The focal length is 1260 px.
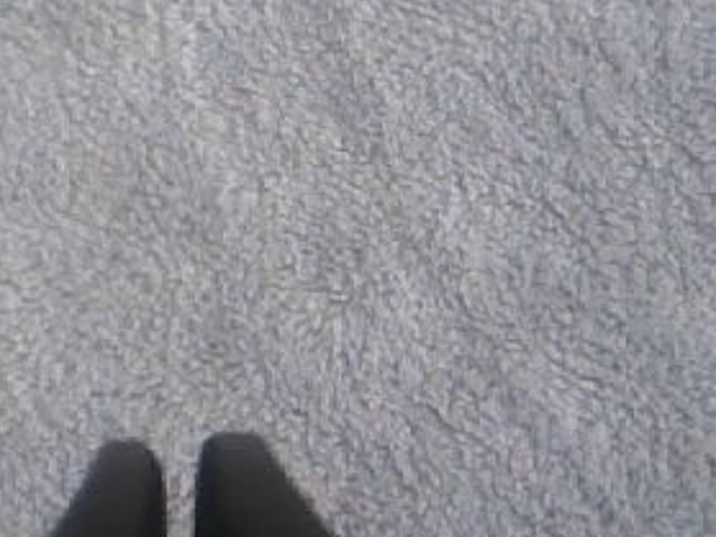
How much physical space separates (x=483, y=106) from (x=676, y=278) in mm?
50

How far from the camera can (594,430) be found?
25.1 cm

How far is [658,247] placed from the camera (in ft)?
0.855

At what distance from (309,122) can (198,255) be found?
36 millimetres

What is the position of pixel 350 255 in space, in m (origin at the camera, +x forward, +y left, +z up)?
(0.251, 0.002, 0.003)

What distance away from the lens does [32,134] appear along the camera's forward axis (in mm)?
246

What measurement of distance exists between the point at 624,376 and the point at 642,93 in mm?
58

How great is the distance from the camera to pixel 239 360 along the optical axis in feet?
0.796

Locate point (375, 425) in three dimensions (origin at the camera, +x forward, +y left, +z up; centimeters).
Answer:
(24.5, -0.3, -3.0)

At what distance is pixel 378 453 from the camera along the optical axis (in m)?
0.244

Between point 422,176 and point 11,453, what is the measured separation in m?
0.097

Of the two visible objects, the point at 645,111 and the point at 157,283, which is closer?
the point at 157,283

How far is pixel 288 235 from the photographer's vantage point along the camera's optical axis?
249mm

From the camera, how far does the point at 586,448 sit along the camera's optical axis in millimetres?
250

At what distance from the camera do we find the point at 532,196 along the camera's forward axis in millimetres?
259

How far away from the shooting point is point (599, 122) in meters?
0.264

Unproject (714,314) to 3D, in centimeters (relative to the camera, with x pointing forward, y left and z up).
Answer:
(25.9, -6.8, -0.9)

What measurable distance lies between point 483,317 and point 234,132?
6.1cm

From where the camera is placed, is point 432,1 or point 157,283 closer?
point 157,283

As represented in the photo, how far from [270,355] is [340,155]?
0.141 feet
